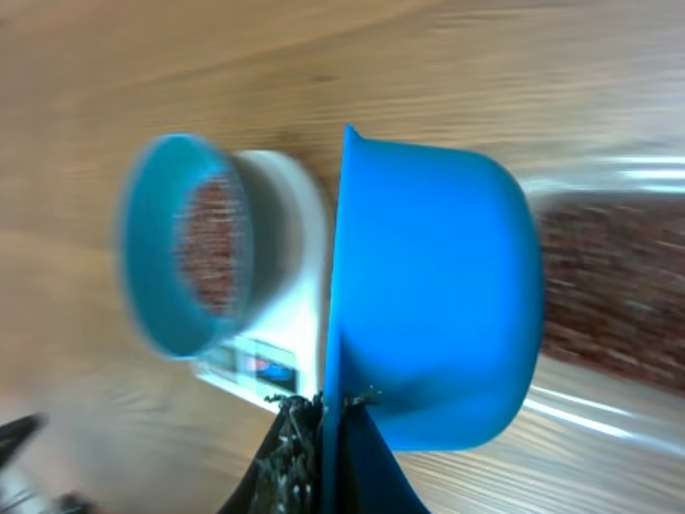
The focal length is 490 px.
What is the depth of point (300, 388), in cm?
39.6
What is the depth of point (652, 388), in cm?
26.0
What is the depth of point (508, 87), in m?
0.307
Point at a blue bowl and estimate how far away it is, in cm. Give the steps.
Position in the image: (181, 161)
Endpoints: (185, 134), (185, 358)
Size in the image = 358 - 134 = 224 px
Real size: about 16.5 cm
Distance from the camera = focal length * real size / size in the image = 490 * 16.5 / 224 = 36.1 cm
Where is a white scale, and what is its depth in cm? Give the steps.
Position in the image: (265, 364)
Endpoints: (251, 402), (297, 163)
Size in the image = sqrt((297 - 251)^2 + (402 - 163)^2) = 243 px
Real size: about 21.5 cm
Distance from the camera = focal length * real size / size in the image = 490 * 21.5 / 243 = 43.4 cm
